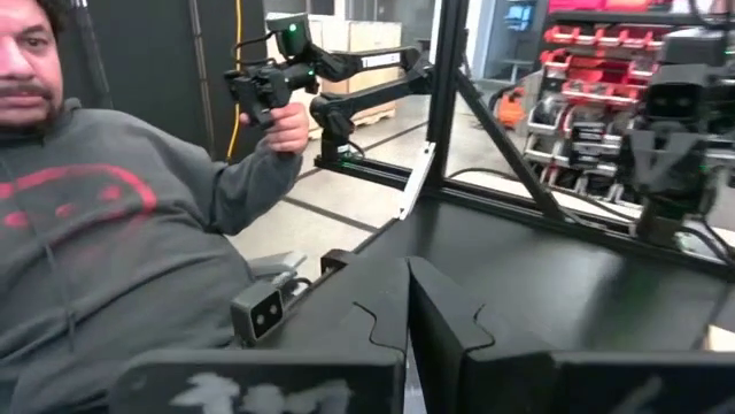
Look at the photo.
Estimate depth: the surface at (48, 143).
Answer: 56.1 cm
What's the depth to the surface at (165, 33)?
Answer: 206.6 cm
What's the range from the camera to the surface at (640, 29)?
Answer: 176.8 cm
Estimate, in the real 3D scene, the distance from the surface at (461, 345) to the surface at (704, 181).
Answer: 60.2 cm
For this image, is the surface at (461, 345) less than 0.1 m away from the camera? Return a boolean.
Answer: true
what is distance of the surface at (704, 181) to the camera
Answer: 48.1 cm
